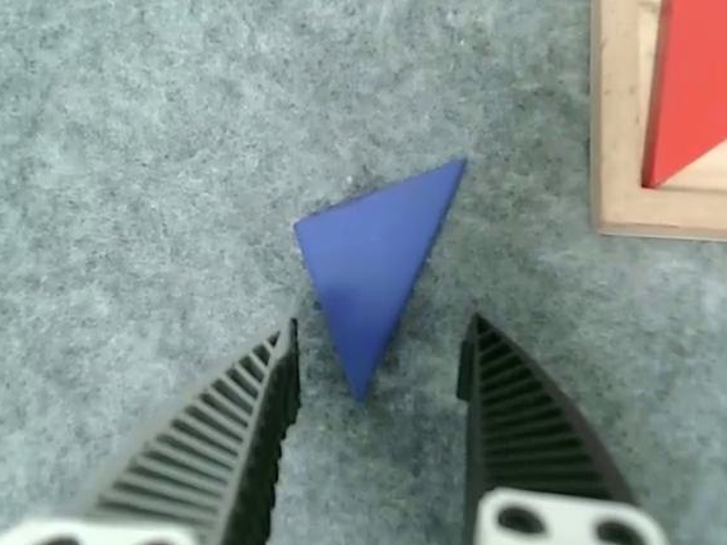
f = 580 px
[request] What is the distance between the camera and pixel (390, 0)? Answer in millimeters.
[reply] 138 millimeters
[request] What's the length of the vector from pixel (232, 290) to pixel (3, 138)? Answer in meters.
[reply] 0.066 meters
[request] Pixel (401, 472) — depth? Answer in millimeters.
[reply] 131 millimeters
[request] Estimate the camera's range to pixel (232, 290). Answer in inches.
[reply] 5.2 inches
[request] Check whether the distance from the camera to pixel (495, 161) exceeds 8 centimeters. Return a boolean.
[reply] true
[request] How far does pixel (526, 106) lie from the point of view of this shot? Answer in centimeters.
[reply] 13.7 centimeters
